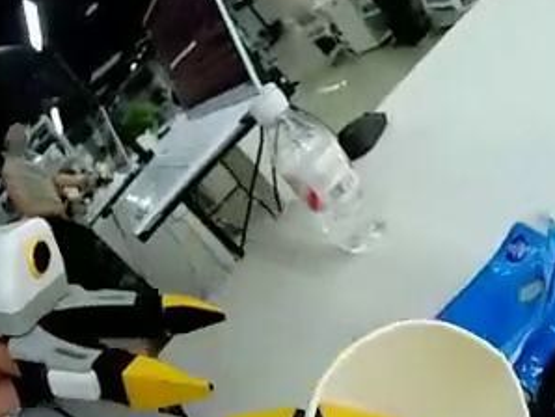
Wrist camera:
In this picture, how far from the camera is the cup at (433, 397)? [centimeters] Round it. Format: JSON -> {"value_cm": 11}
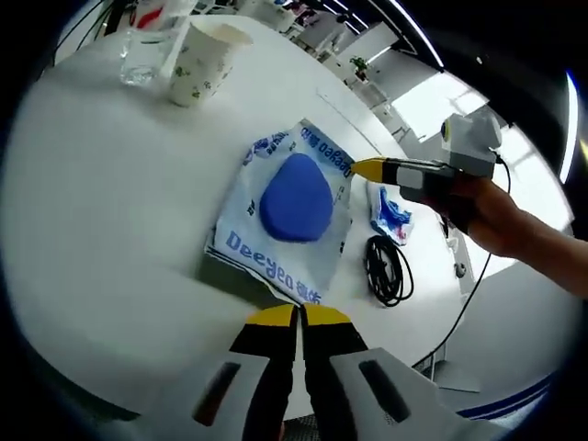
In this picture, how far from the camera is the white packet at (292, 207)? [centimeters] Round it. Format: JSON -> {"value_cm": 17}
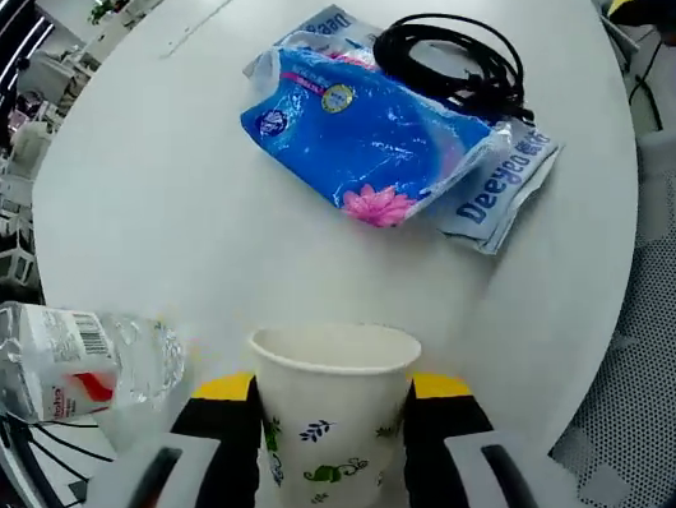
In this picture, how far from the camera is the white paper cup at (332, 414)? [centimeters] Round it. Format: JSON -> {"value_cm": 7}
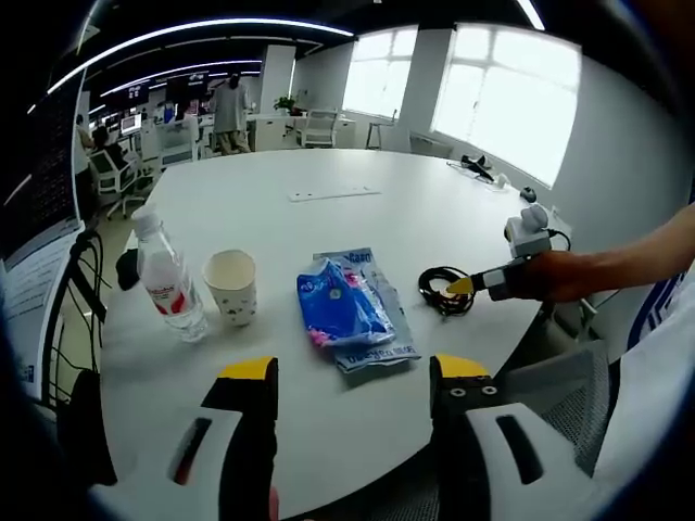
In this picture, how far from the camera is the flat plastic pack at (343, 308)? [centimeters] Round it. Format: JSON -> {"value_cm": 29}
